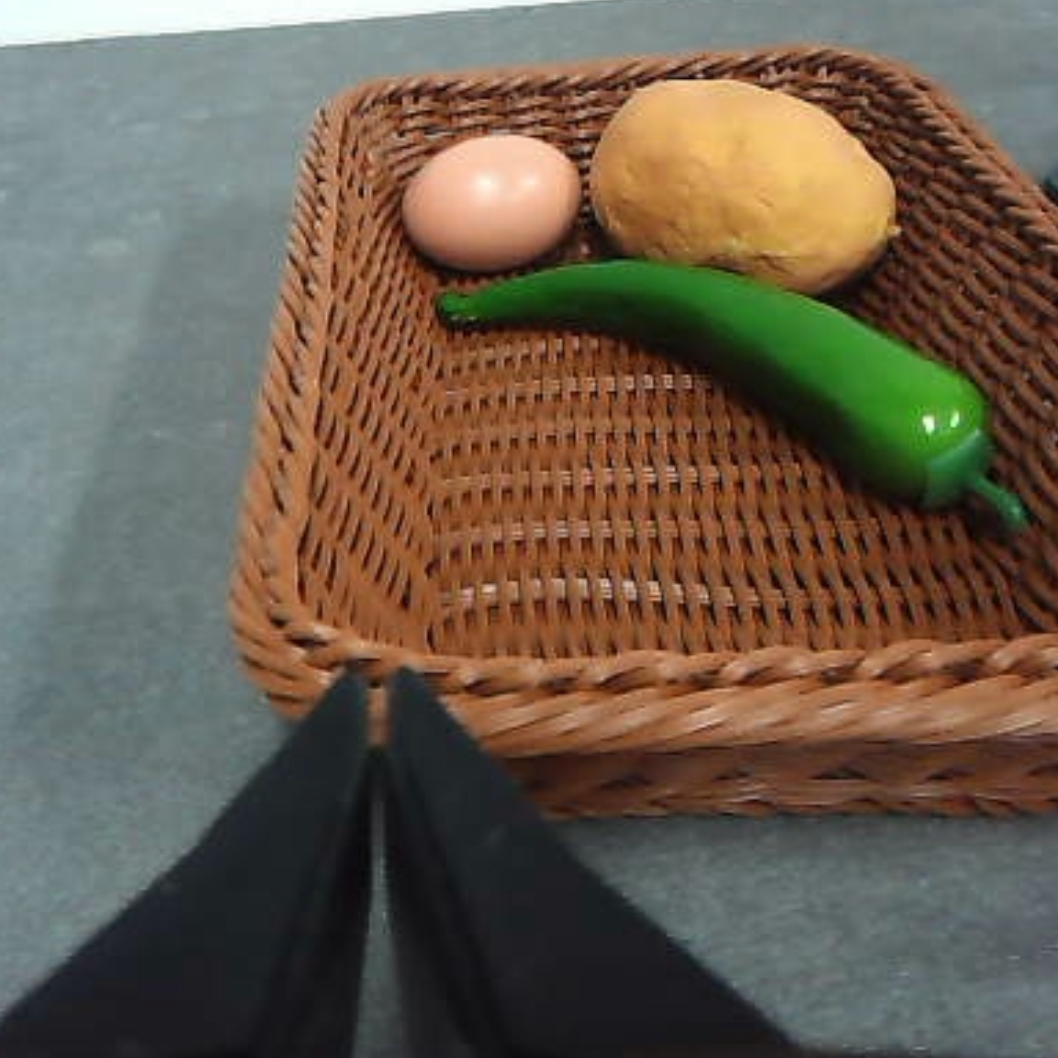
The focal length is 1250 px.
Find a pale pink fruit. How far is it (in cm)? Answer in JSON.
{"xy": [489, 202], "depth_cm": 39.3}
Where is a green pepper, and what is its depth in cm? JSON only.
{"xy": [772, 359], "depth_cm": 31.8}
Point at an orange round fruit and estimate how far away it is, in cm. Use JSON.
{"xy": [742, 183], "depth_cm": 35.4}
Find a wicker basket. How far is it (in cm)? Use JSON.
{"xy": [387, 436], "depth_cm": 31.1}
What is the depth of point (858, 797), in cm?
23.7
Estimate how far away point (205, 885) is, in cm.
8.3
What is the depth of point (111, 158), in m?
0.553
